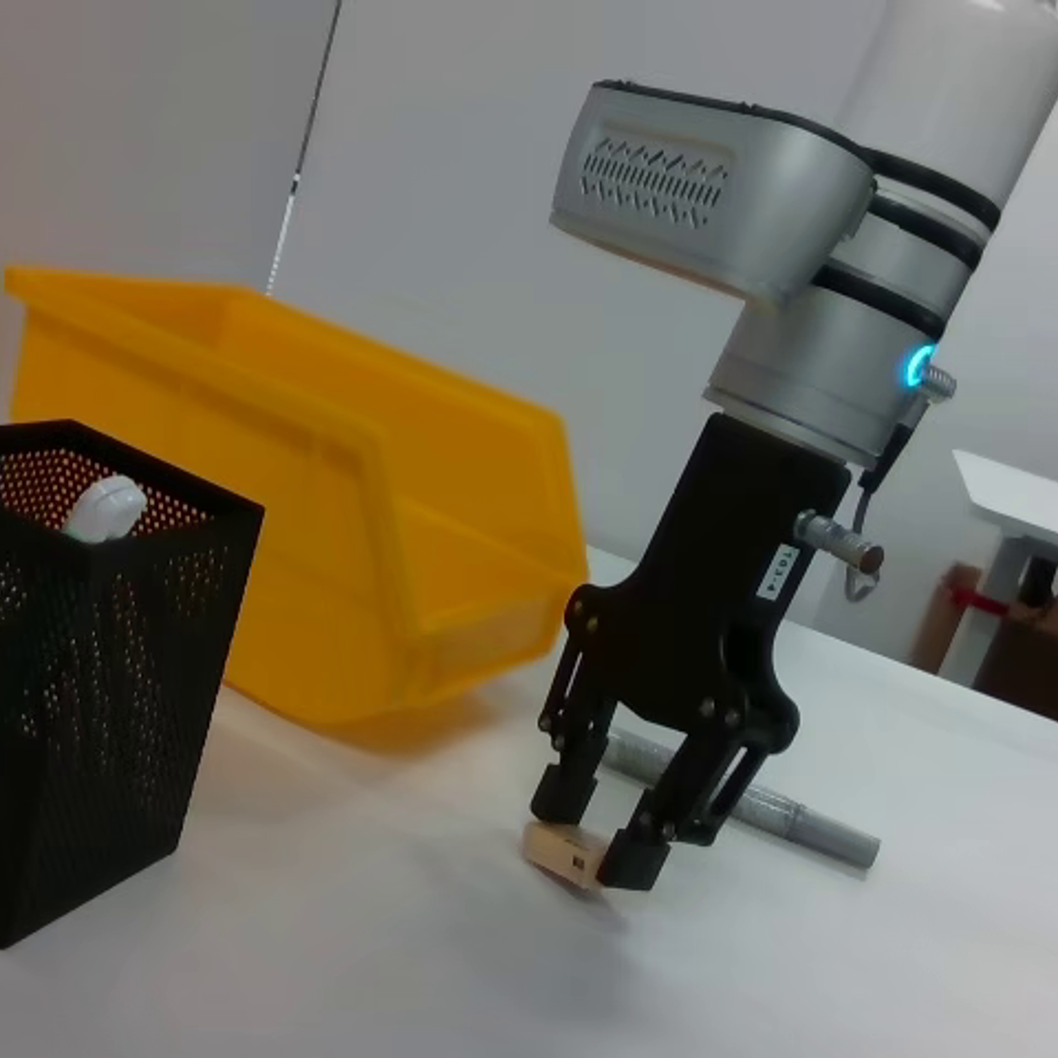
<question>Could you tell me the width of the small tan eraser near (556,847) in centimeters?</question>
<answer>1.7</answer>
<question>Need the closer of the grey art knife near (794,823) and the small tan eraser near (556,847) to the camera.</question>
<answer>small tan eraser</answer>
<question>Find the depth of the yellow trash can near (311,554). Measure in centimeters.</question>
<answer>47.4</answer>
